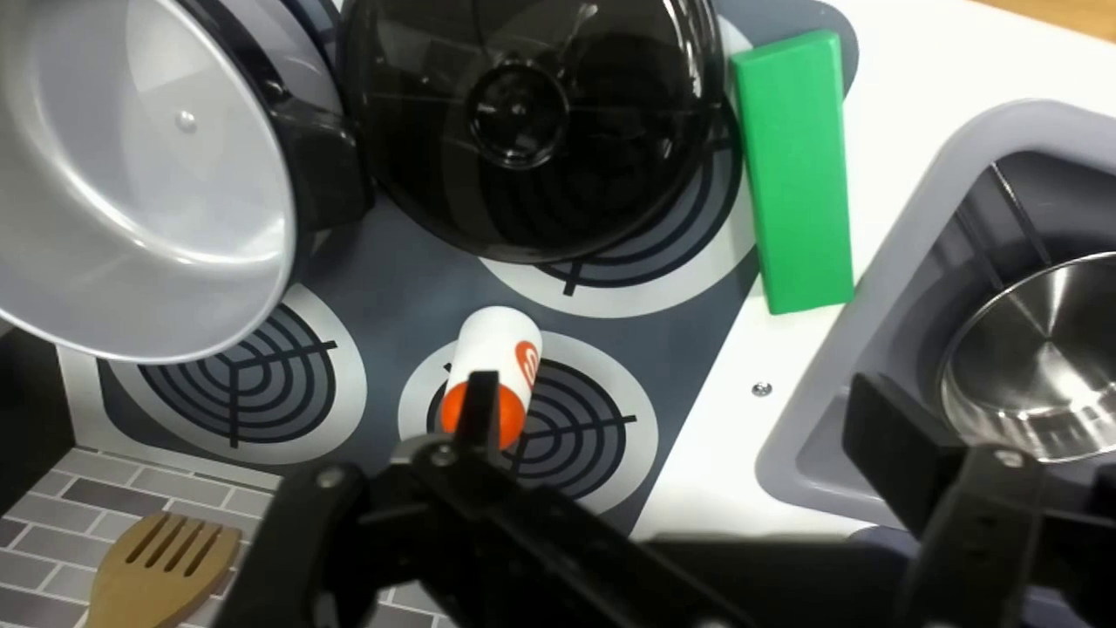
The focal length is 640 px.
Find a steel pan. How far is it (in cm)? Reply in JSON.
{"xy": [1045, 349], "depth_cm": 31.6}
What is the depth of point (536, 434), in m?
0.296
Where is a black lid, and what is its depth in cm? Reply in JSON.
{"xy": [532, 201], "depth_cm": 22.0}
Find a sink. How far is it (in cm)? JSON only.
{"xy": [899, 262], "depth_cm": 23.1}
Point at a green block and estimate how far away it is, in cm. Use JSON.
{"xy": [797, 183], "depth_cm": 20.4}
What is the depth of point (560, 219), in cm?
22.4
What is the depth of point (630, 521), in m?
0.321
